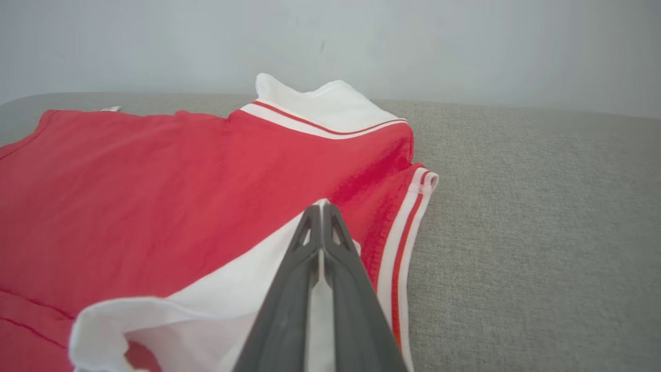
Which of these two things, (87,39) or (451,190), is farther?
(87,39)

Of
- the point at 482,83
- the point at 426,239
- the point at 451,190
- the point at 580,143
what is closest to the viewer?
the point at 426,239

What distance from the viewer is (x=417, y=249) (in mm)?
146

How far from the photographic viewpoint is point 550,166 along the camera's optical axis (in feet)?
0.594

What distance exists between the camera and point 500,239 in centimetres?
14.6

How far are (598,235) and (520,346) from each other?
90 millimetres

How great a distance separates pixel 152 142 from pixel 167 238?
113 mm

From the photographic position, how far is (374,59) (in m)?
0.362

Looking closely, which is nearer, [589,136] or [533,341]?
[533,341]

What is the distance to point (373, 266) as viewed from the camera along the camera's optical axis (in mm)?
140

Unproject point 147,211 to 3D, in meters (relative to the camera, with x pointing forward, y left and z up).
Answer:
(0.171, 0.127, -0.005)

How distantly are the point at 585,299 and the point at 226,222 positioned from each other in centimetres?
20.3

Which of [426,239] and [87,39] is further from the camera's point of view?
[87,39]

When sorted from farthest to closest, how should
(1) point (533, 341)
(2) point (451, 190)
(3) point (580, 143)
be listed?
(3) point (580, 143) → (2) point (451, 190) → (1) point (533, 341)

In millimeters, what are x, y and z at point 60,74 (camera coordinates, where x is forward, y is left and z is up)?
(505, 587, 280)

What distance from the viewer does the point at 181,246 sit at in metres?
0.151

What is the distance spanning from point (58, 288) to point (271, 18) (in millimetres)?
385

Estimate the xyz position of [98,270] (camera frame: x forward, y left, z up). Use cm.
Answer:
(14.6, 14.1, -4.1)

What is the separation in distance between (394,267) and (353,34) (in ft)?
1.106

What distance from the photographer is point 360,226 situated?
155mm

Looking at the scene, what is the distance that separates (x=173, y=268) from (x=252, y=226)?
0.164 feet

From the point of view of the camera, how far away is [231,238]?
0.152m

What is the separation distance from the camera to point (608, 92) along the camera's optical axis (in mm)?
317
